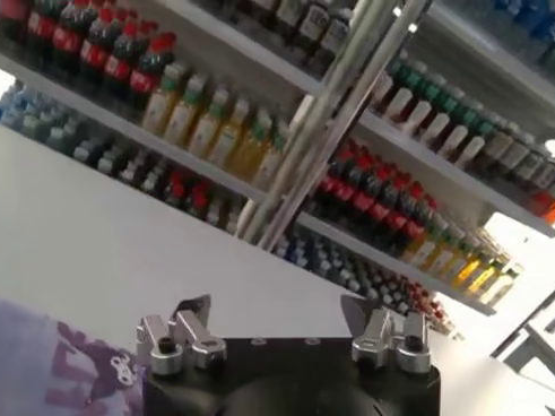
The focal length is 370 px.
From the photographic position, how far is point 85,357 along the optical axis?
295 mm

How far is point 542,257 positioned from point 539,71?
121.8cm

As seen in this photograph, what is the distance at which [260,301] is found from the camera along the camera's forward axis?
511 millimetres

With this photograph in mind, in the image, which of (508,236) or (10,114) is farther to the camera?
(508,236)

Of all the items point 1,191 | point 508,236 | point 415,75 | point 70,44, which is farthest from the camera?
point 508,236

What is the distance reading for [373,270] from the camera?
59.90 inches

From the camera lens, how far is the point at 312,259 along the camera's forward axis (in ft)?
4.36

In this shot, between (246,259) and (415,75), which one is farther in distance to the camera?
(415,75)

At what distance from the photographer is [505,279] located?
1.38 metres

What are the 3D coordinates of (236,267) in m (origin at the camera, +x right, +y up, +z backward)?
(-0.061, -0.088, -0.551)

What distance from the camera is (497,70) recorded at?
47.42 inches

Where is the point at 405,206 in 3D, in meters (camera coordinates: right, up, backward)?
(0.414, 0.005, -1.240)

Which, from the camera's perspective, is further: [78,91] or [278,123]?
[278,123]

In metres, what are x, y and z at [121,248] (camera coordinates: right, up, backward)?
(-0.190, -0.049, -0.441)

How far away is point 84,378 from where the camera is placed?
28.1 centimetres

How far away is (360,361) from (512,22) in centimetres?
130.4

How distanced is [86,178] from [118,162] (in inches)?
27.05

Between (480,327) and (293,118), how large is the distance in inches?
57.00

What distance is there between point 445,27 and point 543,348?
101.1 centimetres

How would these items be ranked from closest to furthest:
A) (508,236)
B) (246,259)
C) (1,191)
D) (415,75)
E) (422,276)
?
(1,191), (246,259), (415,75), (422,276), (508,236)

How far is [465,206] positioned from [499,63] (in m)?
0.68

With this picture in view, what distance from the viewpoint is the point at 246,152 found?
1.12m

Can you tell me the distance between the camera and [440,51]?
4.303ft
